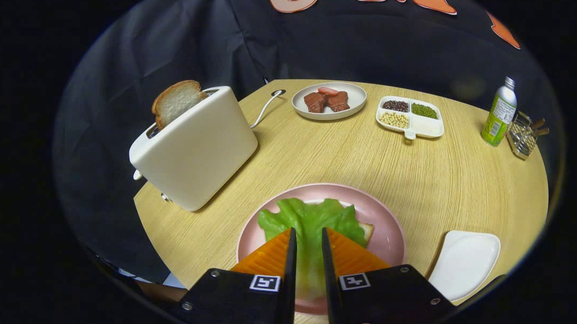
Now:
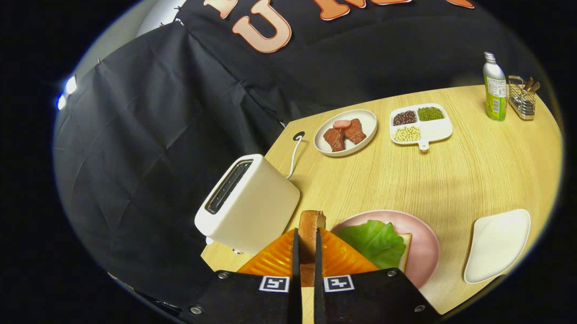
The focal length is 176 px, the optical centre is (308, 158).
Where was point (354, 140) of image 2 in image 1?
[336, 108]
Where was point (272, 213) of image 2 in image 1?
[216, 159]
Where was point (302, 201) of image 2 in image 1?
[257, 154]
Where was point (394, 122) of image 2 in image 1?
[384, 106]
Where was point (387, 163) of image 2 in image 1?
[365, 140]
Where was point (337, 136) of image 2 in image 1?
[318, 99]
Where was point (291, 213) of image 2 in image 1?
[242, 164]
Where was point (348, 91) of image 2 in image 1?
[346, 69]
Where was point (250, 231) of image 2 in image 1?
[184, 173]
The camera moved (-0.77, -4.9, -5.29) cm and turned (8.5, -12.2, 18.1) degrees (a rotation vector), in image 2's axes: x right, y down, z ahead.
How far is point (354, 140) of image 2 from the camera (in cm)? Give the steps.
Match in image 1: (336, 108)
Lens distortion: too large to triangulate
Depth by eye: about 46.1 cm
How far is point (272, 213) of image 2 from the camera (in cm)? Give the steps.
Match in image 1: (216, 159)
Lens distortion: too large to triangulate
Depth by eye: about 34.6 cm
